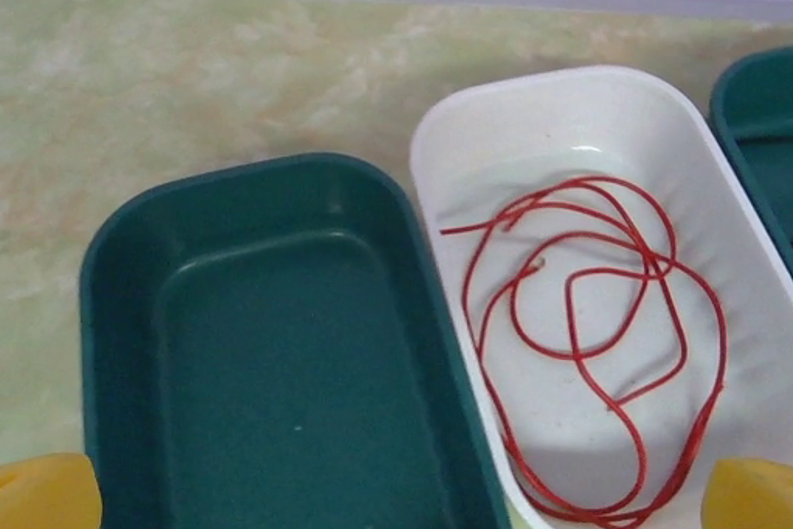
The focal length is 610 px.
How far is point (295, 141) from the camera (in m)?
0.400
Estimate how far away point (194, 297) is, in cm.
34.8
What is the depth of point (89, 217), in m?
0.375
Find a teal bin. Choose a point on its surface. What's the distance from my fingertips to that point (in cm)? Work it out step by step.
Where the fingertips would meet: at (399, 450), depth ~ 9.5 cm
Teal bin: at (287, 447), depth ~ 31.6 cm
Forward = object depth - fingertip depth = 31.6 - 9.5 = 22.1 cm
Right of the fingertips ~ -5.5 cm
Down from the fingertips ~ 6.7 cm
Distance = sqrt(forward**2 + right**2 + down**2) = sqrt(22.1**2 + (-5.5)**2 + 6.7**2) = 23.7 cm
